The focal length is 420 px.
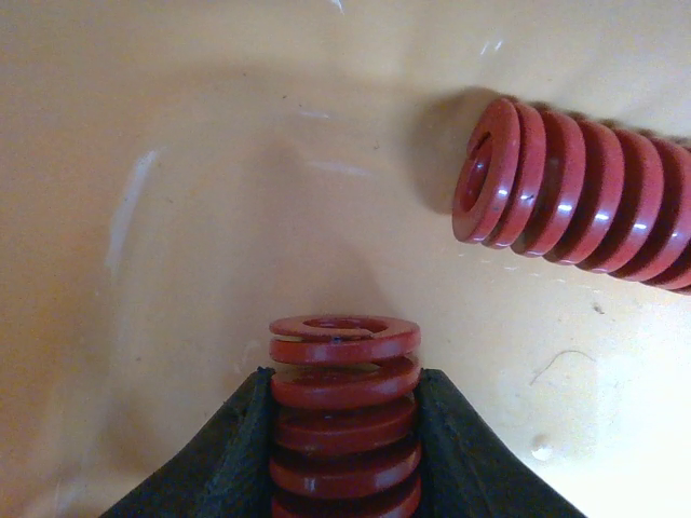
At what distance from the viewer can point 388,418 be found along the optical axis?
0.248 feet

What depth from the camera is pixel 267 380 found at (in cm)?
8.8

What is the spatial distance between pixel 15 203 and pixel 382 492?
10.4 cm

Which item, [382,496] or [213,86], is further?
[213,86]

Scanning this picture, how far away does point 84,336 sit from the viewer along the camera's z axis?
97 mm

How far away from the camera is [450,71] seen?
9.7 centimetres

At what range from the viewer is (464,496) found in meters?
0.061

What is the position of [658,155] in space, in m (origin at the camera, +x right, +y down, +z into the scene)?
(0.060, -0.021, 0.081)

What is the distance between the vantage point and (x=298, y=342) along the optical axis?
8.1cm

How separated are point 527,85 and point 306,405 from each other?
0.087 metres

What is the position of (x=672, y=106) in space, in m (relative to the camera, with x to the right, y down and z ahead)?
(0.077, -0.038, 0.100)

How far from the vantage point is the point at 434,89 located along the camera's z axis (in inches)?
3.84

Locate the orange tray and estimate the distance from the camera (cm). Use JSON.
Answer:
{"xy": [162, 215], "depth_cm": 9.9}

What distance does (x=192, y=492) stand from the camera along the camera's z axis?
5.3 cm

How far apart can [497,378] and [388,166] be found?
0.187ft

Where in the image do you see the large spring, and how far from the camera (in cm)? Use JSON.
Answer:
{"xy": [343, 356], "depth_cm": 7.7}

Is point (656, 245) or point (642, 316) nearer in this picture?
point (656, 245)

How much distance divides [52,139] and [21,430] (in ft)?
0.222
